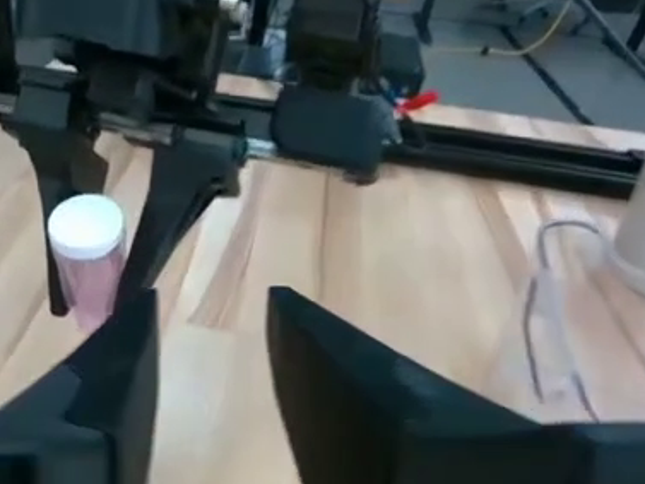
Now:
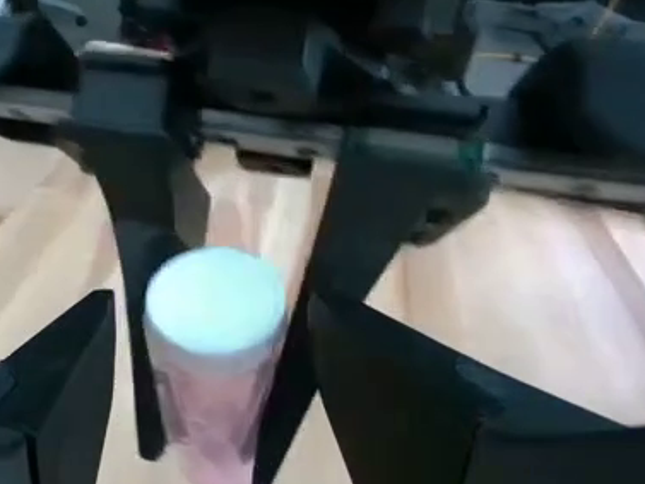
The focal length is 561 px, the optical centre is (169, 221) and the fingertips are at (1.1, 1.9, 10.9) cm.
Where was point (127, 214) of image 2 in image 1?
[43, 173]
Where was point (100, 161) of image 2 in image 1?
[30, 142]
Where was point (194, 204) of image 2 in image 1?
[89, 166]
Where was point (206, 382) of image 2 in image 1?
[85, 268]
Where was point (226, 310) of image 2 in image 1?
[93, 227]
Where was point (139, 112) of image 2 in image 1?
[53, 113]
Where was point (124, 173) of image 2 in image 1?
[44, 149]
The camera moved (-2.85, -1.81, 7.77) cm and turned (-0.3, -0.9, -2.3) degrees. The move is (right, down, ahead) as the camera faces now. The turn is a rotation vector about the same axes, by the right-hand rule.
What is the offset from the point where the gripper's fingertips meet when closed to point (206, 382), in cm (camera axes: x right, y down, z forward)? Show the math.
Match in image 1: (85, 268)
Lens distortion: small
Without the rotation = (85, 268) rotated by (0.3, 0.9, 2.3) degrees = (92, 262)
Parallax in y = 262 - 382 = -120 px
Pixels from centre = 262 - 221 = 41 px
Depth = (focal length * move down - pixels from centre * move ahead) / parallax = (561 * (-1.81) - 41 * 7.77) / (-120) = (-1015.41 - 318.57) / (-120) = -1333.98 / (-120) = 11.1 cm
Right of the camera = (x - centre x) * depth / focal length = (206 - 169) * 11.1 / 561 = 0.7 cm
Down from the camera = (y - centre y) * depth / focal length = (382 - 221) * 11.1 / 561 = 3.2 cm
From the fingertips = (right, down, depth) - fingertips = (0.7, 3.2, 11.1) - (1.1, 1.9, 10.9) = (-0.4, 1.3, 0.2) cm
Between the fingers? maybe
